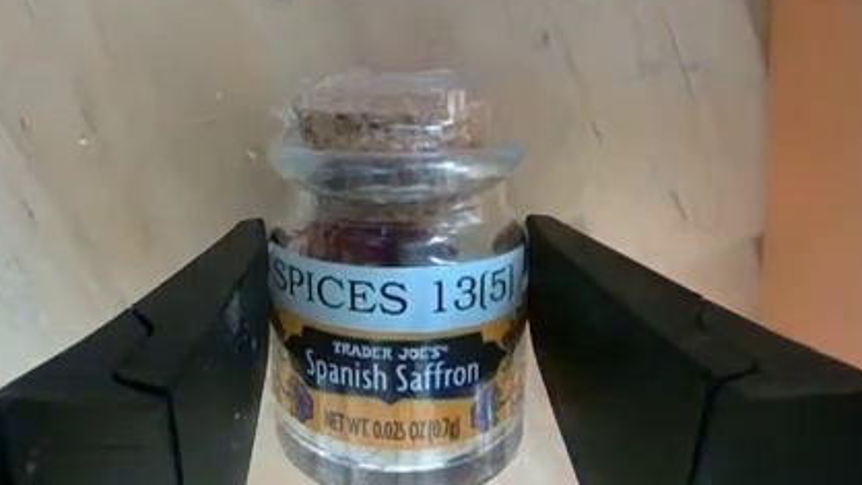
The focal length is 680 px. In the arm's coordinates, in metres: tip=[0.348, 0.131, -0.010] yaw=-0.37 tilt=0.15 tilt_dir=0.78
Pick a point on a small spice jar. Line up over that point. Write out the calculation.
Small spice jar: pixel (396, 246)
Going straight down, the gripper lands at: (416, 261)
Error right in the picture ≈ -0.006 m
Error up in the picture ≈ 0.010 m
Picture right, in the arm's axes = (cos(yaw), sin(yaw)) = (cos(-0.37), sin(-0.37)) = (0.932, -0.362)
Picture up, in the arm's axes = (-sin(yaw), cos(yaw)) = (0.362, 0.932)
Move = error right × picture right + error up × picture up = -0.006 × (0.932, -0.362) + 0.010 × (0.362, 0.932) = (-0.002, 0.011) m
New position = tip + move = (0.348, 0.131) + (-0.002, 0.011) = (0.346, 0.142) m
Length of the move = √((-0.002)² + 0.011²) = 0.011 m
Lined up before the move (within 0.02 m)? 0.011 < 0.02, so yes
